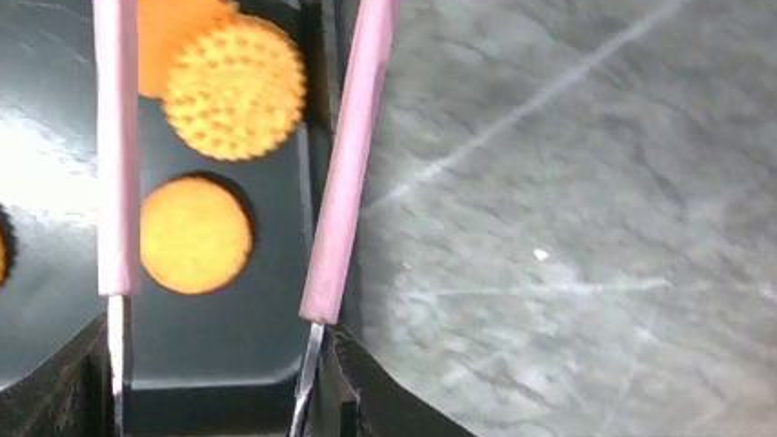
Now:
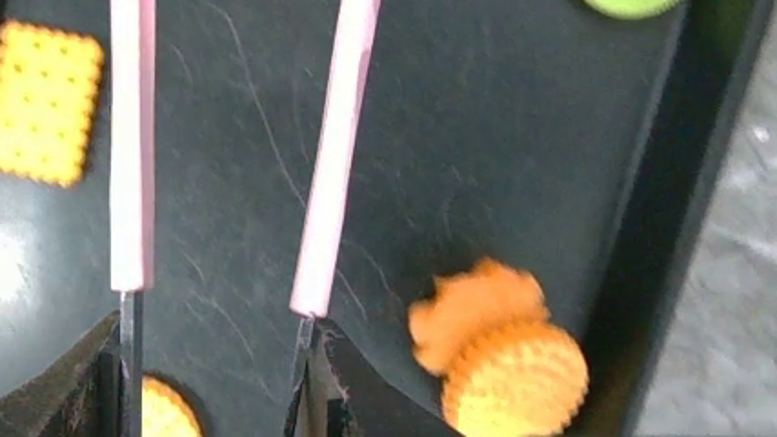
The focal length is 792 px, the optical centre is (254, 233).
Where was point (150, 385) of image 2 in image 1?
out of view
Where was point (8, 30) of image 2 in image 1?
out of view
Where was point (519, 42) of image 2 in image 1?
out of view
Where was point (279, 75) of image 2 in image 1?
out of view
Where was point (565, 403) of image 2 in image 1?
[282, 87]
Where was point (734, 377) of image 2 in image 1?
[470, 11]
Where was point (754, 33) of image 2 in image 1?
out of view
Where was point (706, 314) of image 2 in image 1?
out of view
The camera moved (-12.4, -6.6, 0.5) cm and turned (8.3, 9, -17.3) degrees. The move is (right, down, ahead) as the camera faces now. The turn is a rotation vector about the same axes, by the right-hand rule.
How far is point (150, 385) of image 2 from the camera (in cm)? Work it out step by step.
Same point in image 1: out of view, so can't triangulate
Estimated depth ≈ 26.5 cm
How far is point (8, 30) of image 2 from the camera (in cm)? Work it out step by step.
Same point in image 1: out of view, so can't triangulate
Estimated depth ≈ 24.6 cm
